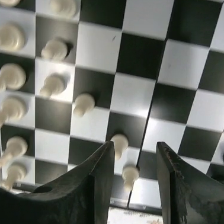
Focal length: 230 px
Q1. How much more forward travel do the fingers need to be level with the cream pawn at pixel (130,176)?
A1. 1.3 centimetres

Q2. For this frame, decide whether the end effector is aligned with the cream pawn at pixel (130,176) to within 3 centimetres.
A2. nope

